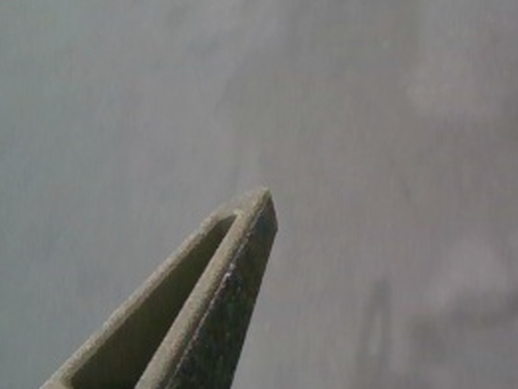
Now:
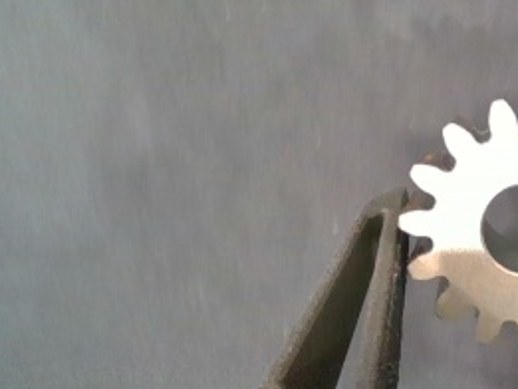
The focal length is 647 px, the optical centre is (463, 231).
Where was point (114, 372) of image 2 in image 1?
[463, 22]
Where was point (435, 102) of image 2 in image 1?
out of view
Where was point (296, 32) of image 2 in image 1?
out of view
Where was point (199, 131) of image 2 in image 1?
out of view
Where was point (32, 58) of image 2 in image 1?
out of view
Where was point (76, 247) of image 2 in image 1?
out of view
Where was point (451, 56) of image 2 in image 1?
out of view
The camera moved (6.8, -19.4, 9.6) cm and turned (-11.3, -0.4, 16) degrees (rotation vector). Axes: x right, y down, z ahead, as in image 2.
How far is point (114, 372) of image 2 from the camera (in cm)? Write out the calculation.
In image 1: (463, 22)
Lens distortion: small
With the camera's turn undone = (463, 22) rotated by (11.3, 0.4, -16) degrees = (386, -120)
Shift in y = -120 − 372 = -492 px
Pixels from centre = -120 − 231 = -351 px
Depth = (focal length × move down − pixels from centre × move ahead) ÷ shift = (647 × (-19.4) − (-351) × 9.6) ÷ (-492) = (-12551.8 − (-3369.6)) ÷ (-492) = -9182.2 ÷ (-492) = 18.7 cm
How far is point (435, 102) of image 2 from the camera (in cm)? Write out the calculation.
In image 1: out of view, so can't triangulate
Depth ≈ 17.4 cm
